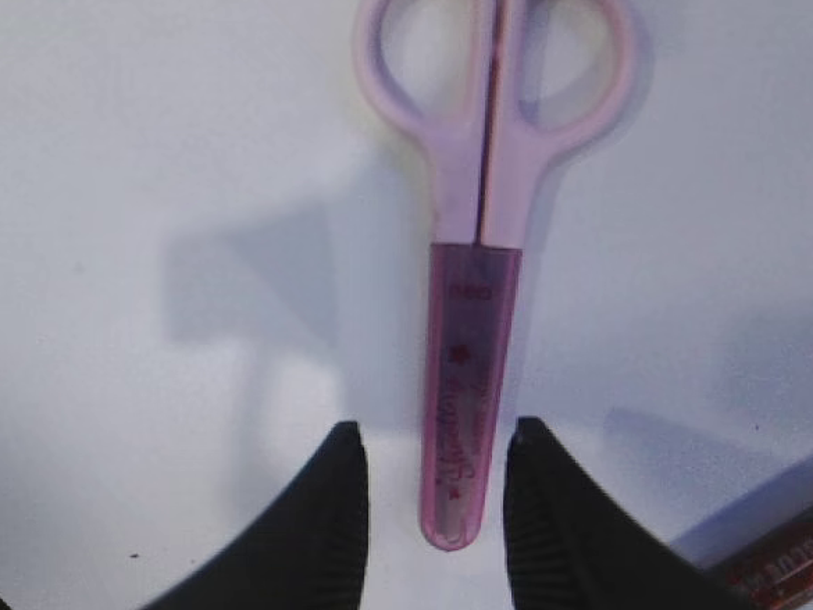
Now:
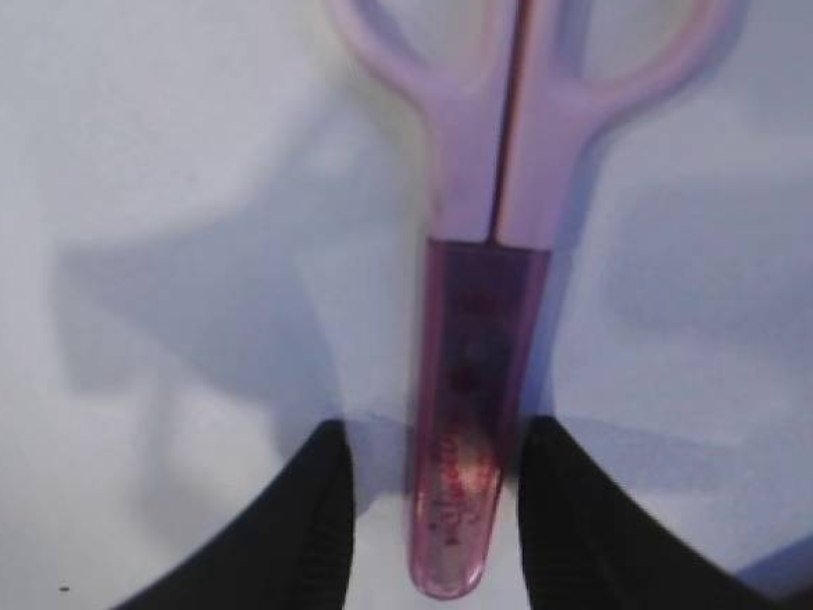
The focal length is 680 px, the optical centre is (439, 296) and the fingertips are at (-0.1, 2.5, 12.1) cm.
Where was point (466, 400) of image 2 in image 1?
[462, 369]
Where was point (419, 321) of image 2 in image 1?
[424, 312]
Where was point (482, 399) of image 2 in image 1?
[475, 368]
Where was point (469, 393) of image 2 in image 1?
[464, 364]
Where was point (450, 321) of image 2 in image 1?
[449, 306]
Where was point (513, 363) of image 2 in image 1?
[498, 340]
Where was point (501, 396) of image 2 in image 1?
[489, 367]
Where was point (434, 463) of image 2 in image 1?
[438, 424]
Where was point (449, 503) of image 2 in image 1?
[451, 460]
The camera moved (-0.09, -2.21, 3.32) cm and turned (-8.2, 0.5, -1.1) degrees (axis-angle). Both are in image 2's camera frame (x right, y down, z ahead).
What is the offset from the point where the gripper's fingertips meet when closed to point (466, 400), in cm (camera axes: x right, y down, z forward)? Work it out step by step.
Match in image 1: (462, 369)
Lens distortion: small
With the camera's turn undone = (462, 369) rotated by (8.2, -0.5, 1.1) degrees = (455, 272)
Parallax in y = 272 − 400 = -128 px
Pixels from centre = 272 − 296 = -24 px
Depth = (focal length × move down − pixels from centre × move ahead) ÷ parallax = (680 × (-2.21) − (-24) × 3.32) ÷ (-128) = (-1502.8 − (-79.68)) ÷ (-128) = -1423.12 ÷ (-128) = 11.1 cm
Right of the camera = (x − centre x) × depth ÷ focal length = (466 − 439) × 11.1 ÷ 680 = 0.4 cm
Down from the camera = (y − centre y) × depth ÷ focal length = (400 − 296) × 11.1 ÷ 680 = 1.7 cm
Offset = (right, down, depth) − fingertips = (0.4, 1.7, 11.1) − (-0.1, 2.5, 12.1) = (0.5, -0.8, -1.0) cm
Would closing now pinch that exact spot? maybe
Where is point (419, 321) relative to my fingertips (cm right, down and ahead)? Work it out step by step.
Match in image 1: (424, 312)
Lens distortion: small
With the camera's turn undone = (424, 312) rotated by (8.2, -0.5, 1.1) degrees = (419, 214)
Parallax in y = 214 − 321 = -107 px
Pixels from centre = 214 − 296 = -82 px
Depth = (focal length × move down − pixels from centre × move ahead) ÷ parallax = (680 × (-2.21) − (-82) × 3.32) ÷ (-107) = (-1502.8 − (-272.24)) ÷ (-107) = -1230.56 ÷ (-107) = 11.5 cm
Right of the camera = (x − centre x) × depth ÷ focal length = (419 − 439) × 11.5 ÷ 680 = -0.3 cm
Down from the camera = (y − centre y) × depth ÷ focal length = (321 − 296) × 11.5 ÷ 680 = 0.4 cm
Offset = (right, down, depth) − fingertips = (-0.3, 0.4, 11.5) − (-0.1, 2.5, 12.1) = (-0.2, -2.1, -0.6) cm
Would closing now pinch that exact spot? no
